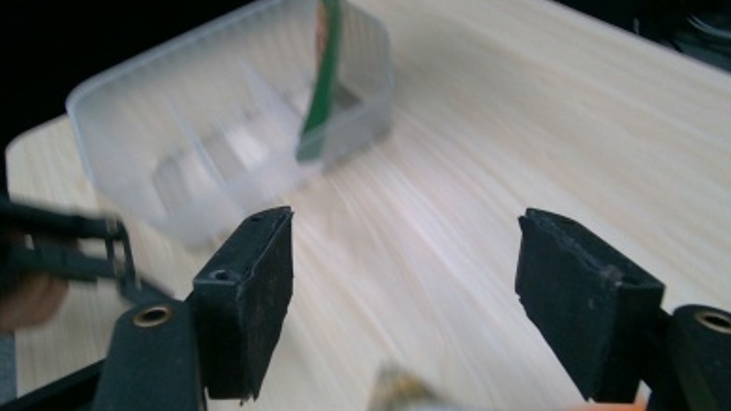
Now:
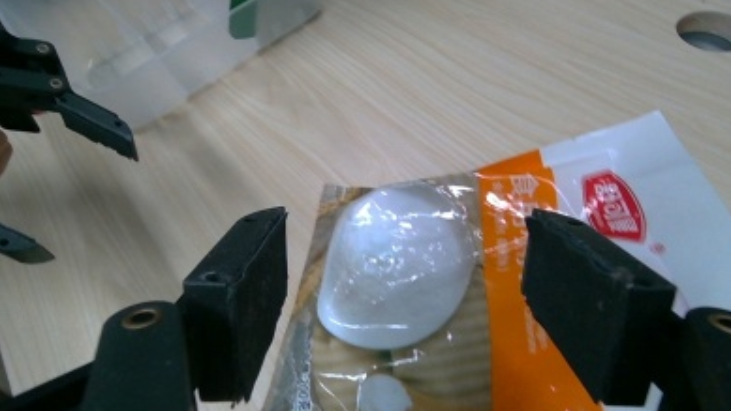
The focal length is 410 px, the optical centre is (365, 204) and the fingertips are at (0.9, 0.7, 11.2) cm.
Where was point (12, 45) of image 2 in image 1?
[82, 227]
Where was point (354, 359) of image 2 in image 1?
out of view
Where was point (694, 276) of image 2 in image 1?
out of view
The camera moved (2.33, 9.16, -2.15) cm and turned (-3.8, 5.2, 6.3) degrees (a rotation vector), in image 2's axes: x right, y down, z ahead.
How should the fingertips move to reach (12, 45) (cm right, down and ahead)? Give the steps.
Match in image 1: (82, 227)
Lens distortion: small
With the camera's turn undone = (82, 227) rotated by (3.8, -5.2, -6.3) degrees = (28, 236)
Shift in y = 236 - 45 = 191 px
Pixels from centre = 236 - 204 = 32 px
Depth = (focal length * move down - pixels from centre * move ahead) / shift = (410 * 9.16 - 32 * (-2.15)) / 191 = (3755.6 - (-68.8)) / 191 = 3824.4 / 191 = 20.0 cm
Right of the camera ≈ -17.4 cm
Down from the camera ≈ -7.9 cm
Offset = (right, down, depth) - fingertips = (-17.4, -7.9, 20.0) - (0.9, 0.7, 11.2) = (-18.3, -8.6, 8.8) cm
Would closing now pinch that exact spot? no
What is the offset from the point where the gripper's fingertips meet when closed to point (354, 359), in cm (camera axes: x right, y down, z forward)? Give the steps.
Match in image 1: out of view, so can't triangulate
Depth by eye ≈ 18.6 cm
Right of the camera = (x - centre x) * depth / focal length = (354 - 365) * 18.6 / 410 = -0.5 cm
Down from the camera = (y - centre y) * depth / focal length = (359 - 204) * 18.6 / 410 = 7.0 cm
Offset = (right, down, depth) - fingertips = (-0.5, 7.0, 18.6) - (0.9, 0.7, 11.2) = (-1.4, 6.3, 7.4) cm
Would closing now pinch that exact spot? no
